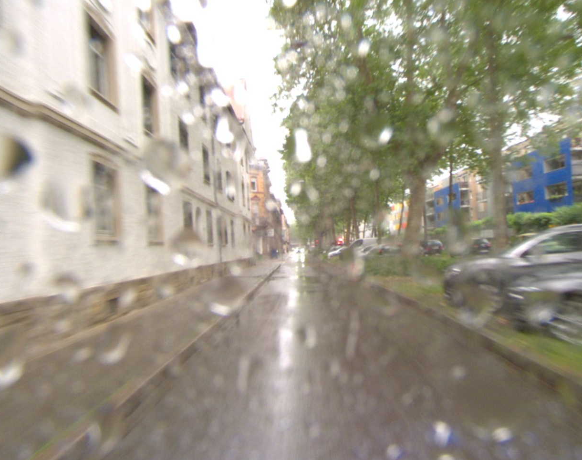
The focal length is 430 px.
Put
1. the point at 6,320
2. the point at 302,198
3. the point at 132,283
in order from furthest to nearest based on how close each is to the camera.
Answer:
the point at 302,198
the point at 132,283
the point at 6,320

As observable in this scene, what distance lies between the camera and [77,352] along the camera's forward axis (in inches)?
272

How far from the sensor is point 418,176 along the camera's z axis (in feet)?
62.8

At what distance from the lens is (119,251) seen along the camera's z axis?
387 inches

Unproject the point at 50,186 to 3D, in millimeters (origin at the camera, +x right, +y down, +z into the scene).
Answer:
(-3948, -695, 7402)

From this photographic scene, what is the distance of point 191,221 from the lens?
1699 cm

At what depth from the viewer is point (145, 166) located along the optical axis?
1165 centimetres

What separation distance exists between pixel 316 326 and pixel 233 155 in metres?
22.8

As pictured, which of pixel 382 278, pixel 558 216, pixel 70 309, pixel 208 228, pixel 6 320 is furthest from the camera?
pixel 558 216

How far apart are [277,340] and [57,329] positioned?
141 inches

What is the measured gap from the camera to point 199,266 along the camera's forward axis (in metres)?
19.1

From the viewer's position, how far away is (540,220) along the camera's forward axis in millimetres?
40332

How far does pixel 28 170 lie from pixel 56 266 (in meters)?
1.59

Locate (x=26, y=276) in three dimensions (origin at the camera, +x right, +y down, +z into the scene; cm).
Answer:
(-405, 73, 688)

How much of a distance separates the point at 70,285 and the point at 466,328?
6.76 metres

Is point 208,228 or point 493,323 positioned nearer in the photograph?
point 493,323

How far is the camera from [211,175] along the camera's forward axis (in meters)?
21.9

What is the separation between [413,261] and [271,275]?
9.03 metres

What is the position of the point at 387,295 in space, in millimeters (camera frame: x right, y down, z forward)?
(2970, 2017, 13134)

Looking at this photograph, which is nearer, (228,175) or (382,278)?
(382,278)

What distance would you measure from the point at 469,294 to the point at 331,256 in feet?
103

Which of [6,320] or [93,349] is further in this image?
[93,349]

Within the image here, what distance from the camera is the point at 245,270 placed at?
95.1 feet
